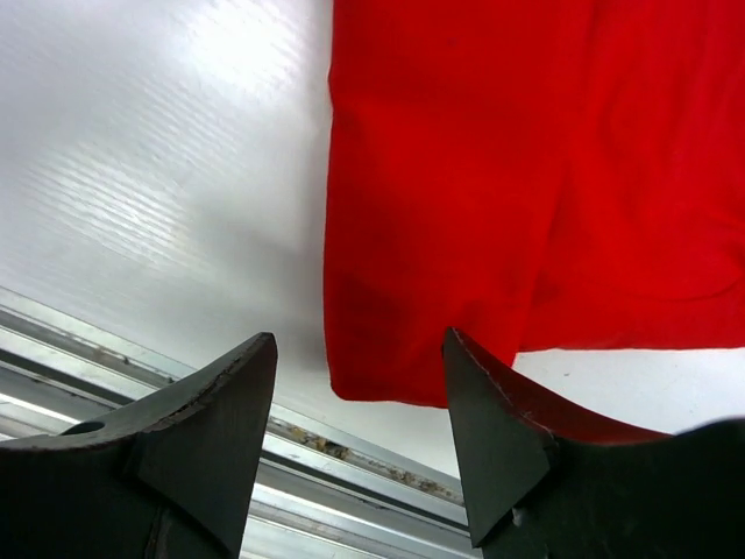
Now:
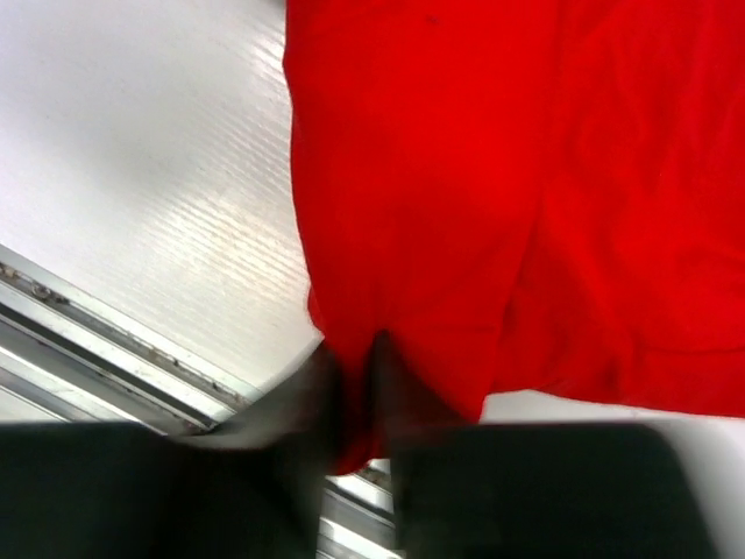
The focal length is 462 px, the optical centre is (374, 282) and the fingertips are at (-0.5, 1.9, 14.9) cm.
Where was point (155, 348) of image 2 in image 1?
[102, 348]
